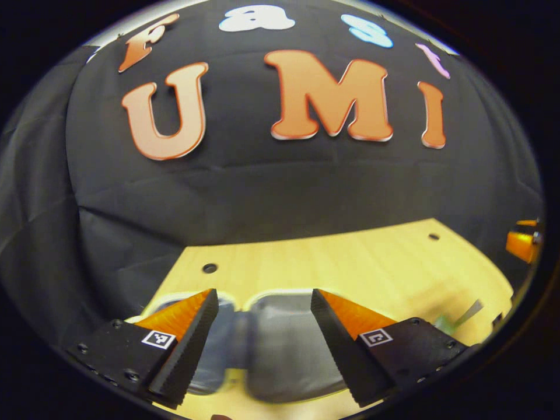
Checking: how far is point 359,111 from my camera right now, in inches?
17.8 in
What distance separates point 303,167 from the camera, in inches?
21.2 in
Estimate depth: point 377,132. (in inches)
19.3 in
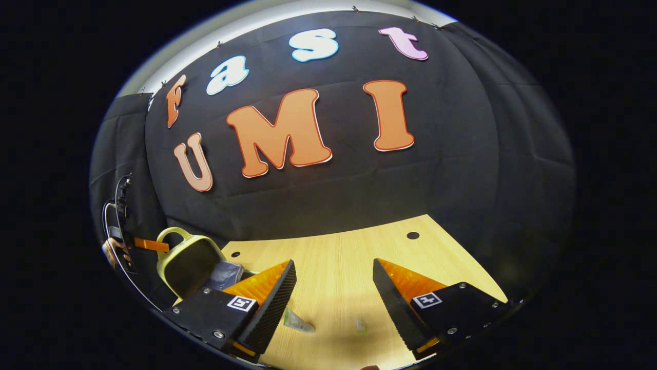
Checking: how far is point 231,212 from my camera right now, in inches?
26.8 in
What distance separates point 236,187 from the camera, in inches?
24.5 in
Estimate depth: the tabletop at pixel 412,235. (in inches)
22.8 in
